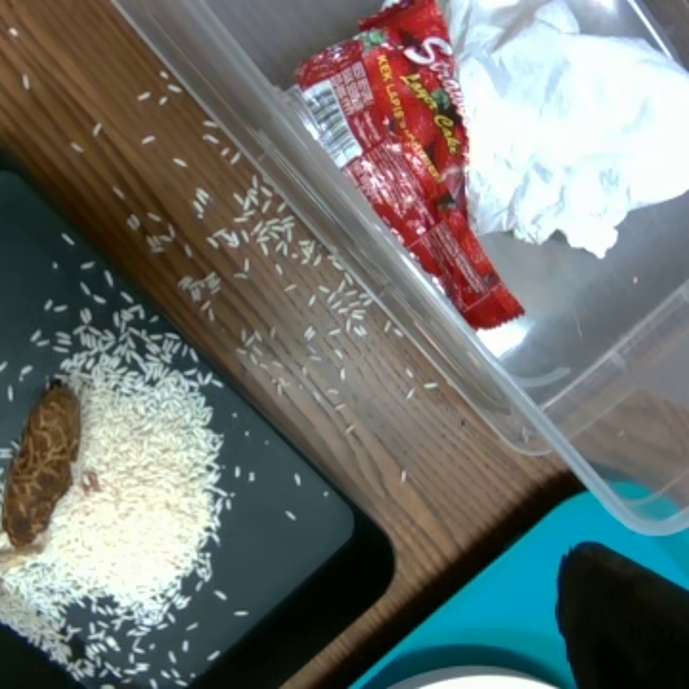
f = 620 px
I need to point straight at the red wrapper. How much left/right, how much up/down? 45 mm to the right, 57 mm up.
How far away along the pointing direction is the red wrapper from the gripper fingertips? 195 mm.
